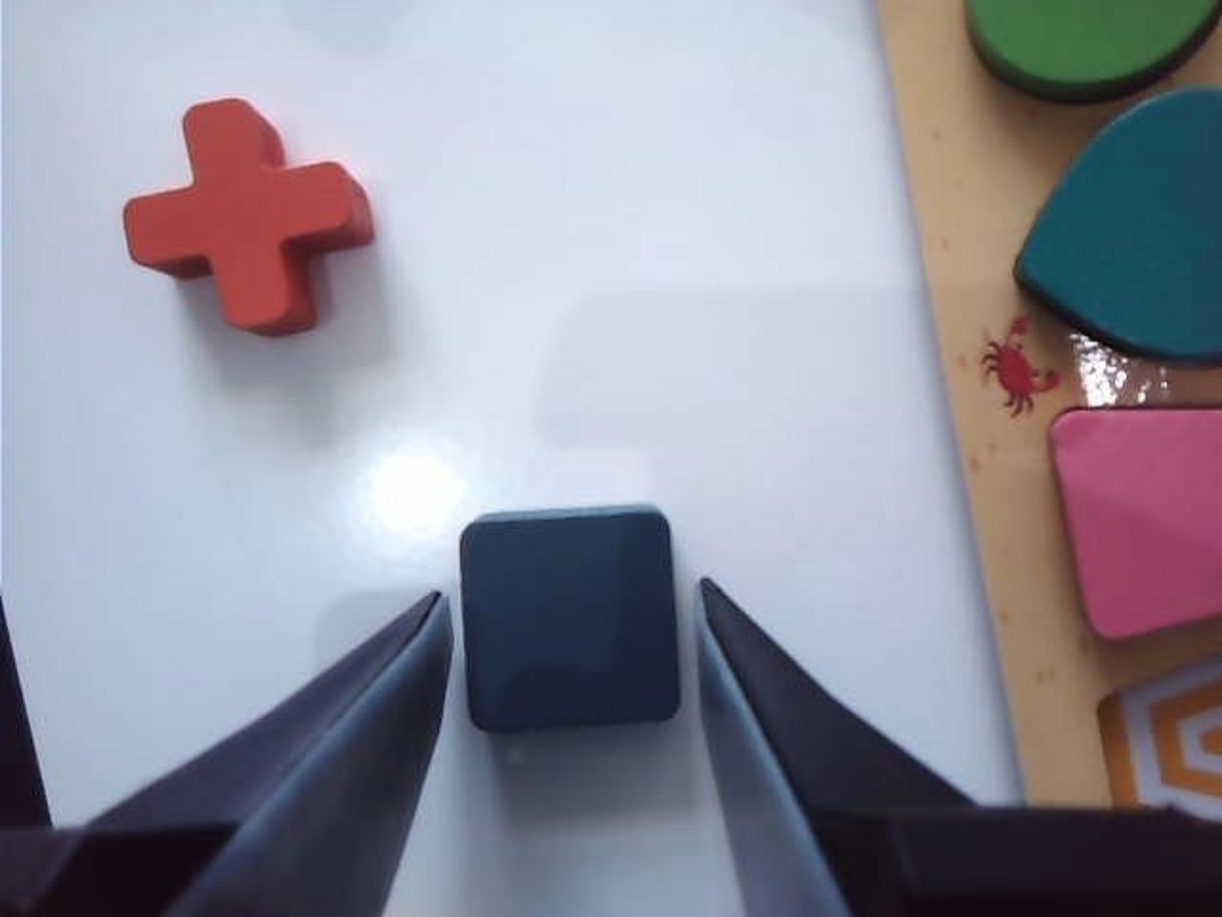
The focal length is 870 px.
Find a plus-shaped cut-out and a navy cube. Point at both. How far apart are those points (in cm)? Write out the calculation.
Plus-shaped cut-out: pixel (249, 224), depth ≈ 14.1 cm
Navy cube: pixel (566, 587), depth ≈ 14.1 cm
Difference across the image ≈ 7.8 cm
Depth difference = 14.1 - 14.1 = 0.0 cm
Distance = √(difference across the image² + depth difference²) = √(7.8² + 0.0²) = 7.8 cm
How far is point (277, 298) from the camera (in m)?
0.141
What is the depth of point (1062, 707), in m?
0.143
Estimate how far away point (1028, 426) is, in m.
0.142
